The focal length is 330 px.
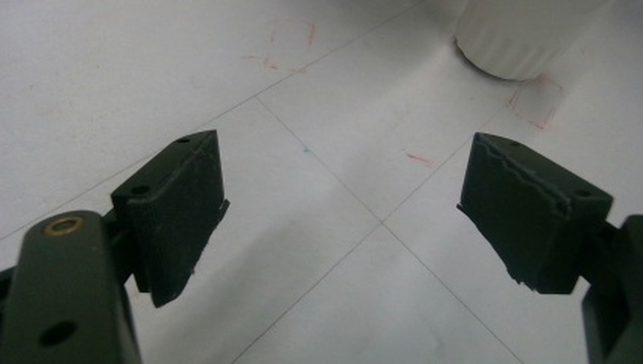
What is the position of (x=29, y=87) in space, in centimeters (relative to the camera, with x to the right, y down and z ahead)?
(-14.2, -4.6, 15.8)

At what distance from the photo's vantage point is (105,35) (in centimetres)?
18.0

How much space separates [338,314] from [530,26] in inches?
6.66

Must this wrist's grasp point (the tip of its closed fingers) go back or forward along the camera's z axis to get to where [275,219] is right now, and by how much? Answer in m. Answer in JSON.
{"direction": "forward", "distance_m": 0.036}

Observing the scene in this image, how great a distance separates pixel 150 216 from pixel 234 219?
7.2 cm

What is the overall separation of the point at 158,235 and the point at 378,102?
0.467 ft

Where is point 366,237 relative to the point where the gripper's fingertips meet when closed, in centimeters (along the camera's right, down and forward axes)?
(1.5, 2.9, 3.8)

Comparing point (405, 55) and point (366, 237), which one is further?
point (405, 55)

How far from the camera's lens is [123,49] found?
0.178 m

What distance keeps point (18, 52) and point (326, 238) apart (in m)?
0.183

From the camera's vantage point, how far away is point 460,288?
14.0cm

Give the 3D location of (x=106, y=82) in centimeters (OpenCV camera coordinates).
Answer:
(-10.9, -5.1, 16.6)

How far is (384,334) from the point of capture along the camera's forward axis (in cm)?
12.7

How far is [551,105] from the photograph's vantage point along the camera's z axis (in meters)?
0.199

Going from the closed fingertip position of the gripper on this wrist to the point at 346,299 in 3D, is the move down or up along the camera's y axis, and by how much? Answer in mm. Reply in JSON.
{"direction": "down", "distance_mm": 52}

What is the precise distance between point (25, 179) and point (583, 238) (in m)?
0.192

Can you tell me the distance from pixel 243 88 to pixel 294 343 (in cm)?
12.7

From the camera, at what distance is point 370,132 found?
0.173 m

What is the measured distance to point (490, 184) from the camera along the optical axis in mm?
89

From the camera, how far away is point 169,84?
171 mm

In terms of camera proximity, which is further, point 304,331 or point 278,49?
point 278,49

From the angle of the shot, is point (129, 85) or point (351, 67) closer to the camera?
point (129, 85)

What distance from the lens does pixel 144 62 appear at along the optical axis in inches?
6.90

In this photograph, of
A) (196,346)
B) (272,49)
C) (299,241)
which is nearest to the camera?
(196,346)

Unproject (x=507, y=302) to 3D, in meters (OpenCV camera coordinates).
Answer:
(0.079, 0.051, 0.139)

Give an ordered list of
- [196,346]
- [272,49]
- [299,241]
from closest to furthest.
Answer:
[196,346] < [299,241] < [272,49]

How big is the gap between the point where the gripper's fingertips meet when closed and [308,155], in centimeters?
5.6
